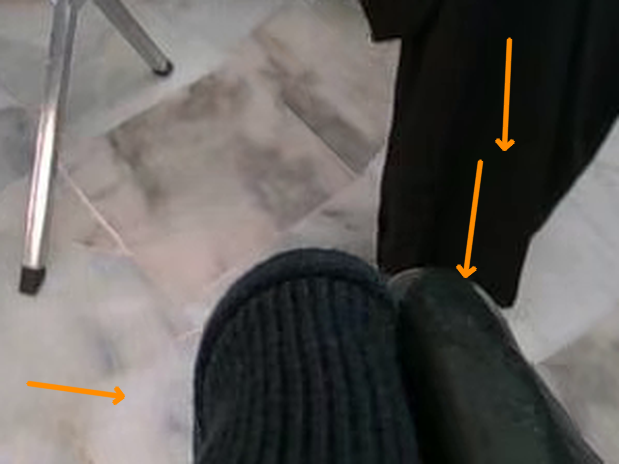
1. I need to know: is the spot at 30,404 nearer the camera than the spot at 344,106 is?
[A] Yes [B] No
A
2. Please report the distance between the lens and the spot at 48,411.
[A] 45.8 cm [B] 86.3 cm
B
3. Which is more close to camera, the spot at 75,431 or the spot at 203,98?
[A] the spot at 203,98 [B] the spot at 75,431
B
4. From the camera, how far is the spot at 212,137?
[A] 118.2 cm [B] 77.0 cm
A
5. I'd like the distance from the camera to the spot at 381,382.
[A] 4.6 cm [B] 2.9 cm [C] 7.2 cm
C
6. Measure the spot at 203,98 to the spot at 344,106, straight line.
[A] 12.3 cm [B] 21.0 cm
B
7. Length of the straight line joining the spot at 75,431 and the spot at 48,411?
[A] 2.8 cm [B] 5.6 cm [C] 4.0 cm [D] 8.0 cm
C
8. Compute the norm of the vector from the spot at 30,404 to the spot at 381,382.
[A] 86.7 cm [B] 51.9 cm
A
